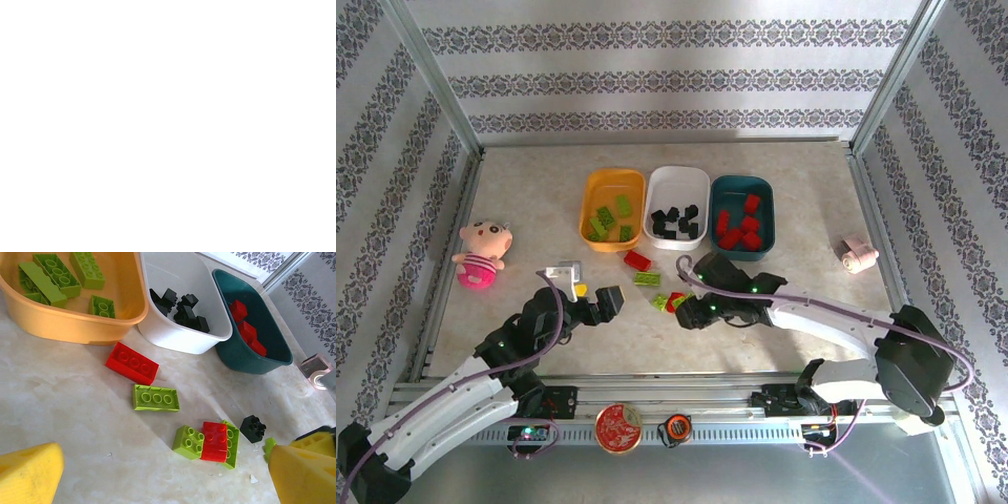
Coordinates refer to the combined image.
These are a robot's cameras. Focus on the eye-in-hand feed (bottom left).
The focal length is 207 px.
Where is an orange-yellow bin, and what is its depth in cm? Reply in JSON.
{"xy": [79, 326], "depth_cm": 22.4}
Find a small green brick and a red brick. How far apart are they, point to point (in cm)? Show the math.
Small green brick: pixel (189, 442), depth ~ 25.3 cm
Red brick: pixel (215, 442), depth ~ 27.0 cm
Difference across the image ~ 3.6 cm
Depth difference = 27.0 - 25.3 = 1.7 cm
Straight-line distance = sqrt(difference across the image**2 + depth difference**2) = sqrt(3.6**2 + 1.7**2) = 4.0 cm
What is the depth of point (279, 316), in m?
0.71
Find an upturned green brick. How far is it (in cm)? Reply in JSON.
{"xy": [156, 398], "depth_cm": 27.5}
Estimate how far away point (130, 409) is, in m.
0.26
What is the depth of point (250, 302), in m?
0.52
